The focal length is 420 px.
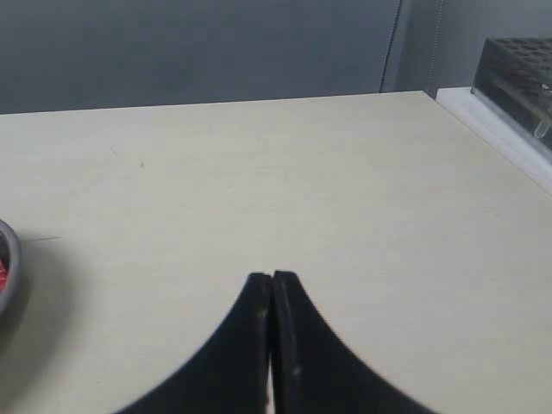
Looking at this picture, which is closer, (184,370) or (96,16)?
(184,370)

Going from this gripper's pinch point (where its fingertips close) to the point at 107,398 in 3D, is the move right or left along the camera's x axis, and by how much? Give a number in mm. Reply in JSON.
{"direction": "left", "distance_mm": 108}

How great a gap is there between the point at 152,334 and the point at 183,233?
4.47 inches

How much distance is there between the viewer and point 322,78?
93.6 cm

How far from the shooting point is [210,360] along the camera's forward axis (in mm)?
74

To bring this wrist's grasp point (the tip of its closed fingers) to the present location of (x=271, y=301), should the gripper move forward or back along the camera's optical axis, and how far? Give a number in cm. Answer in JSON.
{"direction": "back", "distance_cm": 2.4}

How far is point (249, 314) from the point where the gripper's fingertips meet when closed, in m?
0.030

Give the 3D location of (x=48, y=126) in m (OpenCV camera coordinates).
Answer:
(-0.311, -0.086, 0.590)

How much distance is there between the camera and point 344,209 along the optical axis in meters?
0.446

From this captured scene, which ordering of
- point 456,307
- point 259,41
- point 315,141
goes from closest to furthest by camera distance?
point 456,307, point 315,141, point 259,41

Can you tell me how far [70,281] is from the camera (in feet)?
1.169

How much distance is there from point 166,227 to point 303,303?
0.339 m

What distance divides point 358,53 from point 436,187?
1.727 feet

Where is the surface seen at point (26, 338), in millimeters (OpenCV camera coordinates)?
(-181, 109, 312)

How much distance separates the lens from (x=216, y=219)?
429 mm

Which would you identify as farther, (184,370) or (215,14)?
(215,14)

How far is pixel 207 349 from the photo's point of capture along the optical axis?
7.8 centimetres

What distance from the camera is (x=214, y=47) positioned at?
84.9 centimetres

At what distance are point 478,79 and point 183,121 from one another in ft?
1.507

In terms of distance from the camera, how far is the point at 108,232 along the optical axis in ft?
1.337

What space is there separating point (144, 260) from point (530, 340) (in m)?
0.315

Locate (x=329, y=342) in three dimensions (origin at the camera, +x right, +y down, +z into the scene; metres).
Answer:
(0.010, 0.029, 0.080)

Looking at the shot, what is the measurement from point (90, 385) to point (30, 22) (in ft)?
2.302

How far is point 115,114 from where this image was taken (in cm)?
62.8

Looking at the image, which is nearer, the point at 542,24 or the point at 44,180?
the point at 44,180

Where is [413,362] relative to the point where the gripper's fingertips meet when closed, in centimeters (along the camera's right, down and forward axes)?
(9.8, 9.1, 18.1)

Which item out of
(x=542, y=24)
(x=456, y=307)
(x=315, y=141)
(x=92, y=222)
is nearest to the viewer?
(x=456, y=307)
